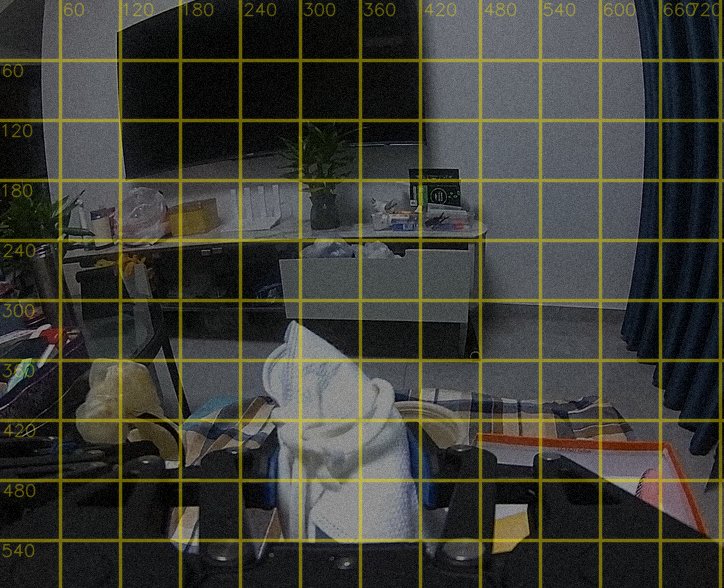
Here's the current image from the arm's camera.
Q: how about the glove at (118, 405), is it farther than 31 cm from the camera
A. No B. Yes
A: A
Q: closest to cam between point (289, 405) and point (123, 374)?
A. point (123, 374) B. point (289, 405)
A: B
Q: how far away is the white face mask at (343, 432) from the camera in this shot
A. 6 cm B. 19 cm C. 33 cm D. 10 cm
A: D
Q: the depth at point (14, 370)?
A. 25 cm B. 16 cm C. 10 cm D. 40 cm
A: D
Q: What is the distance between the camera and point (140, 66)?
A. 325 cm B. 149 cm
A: B
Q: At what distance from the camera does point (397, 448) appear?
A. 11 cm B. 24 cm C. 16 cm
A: A
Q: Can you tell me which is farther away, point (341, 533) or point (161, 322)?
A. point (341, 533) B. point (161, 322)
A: B
